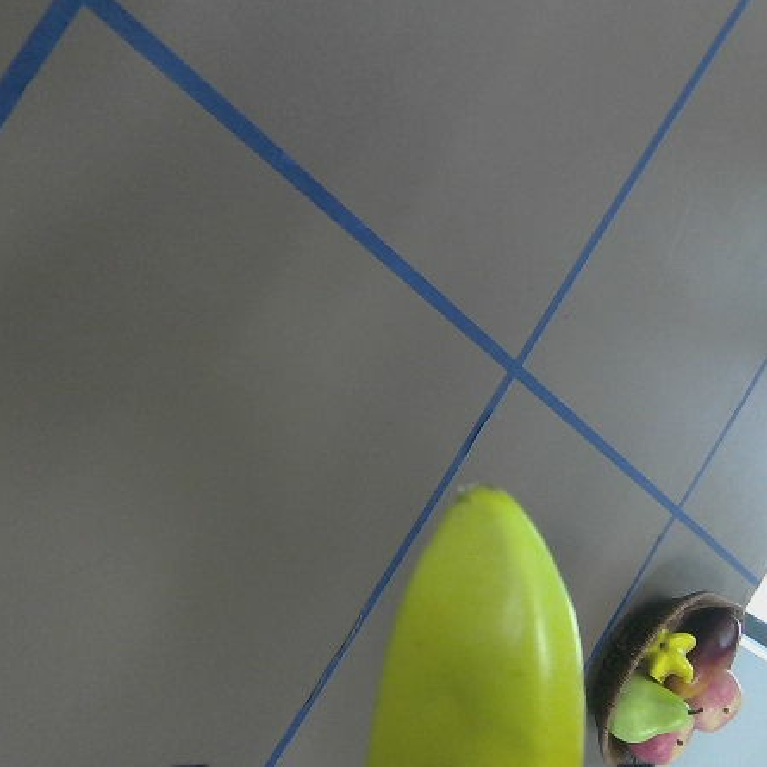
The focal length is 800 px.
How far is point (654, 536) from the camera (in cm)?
87.0
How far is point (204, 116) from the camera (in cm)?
37.6
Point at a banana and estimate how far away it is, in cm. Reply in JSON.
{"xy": [483, 681], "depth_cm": 13.3}
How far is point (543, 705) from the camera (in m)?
0.134
